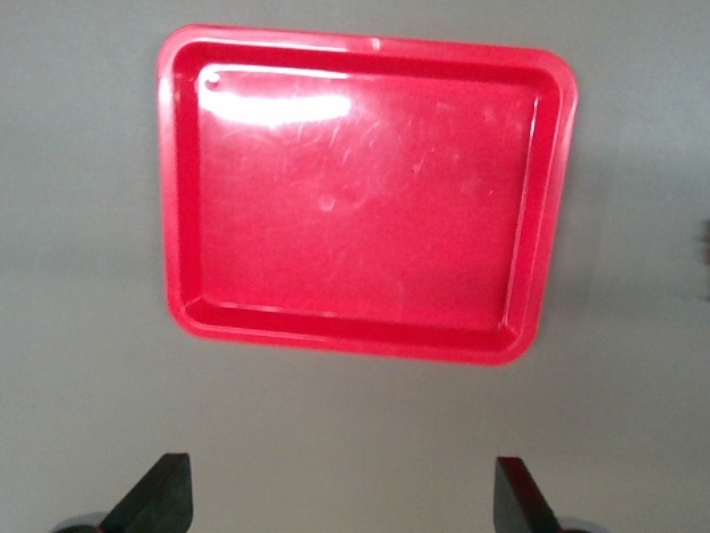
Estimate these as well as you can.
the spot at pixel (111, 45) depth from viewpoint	44 cm.
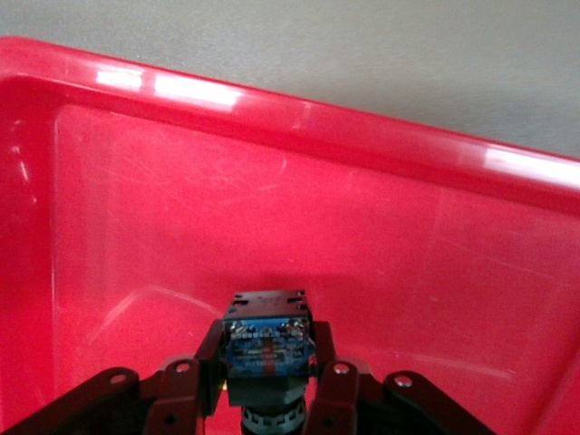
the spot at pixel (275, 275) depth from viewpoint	18 cm.
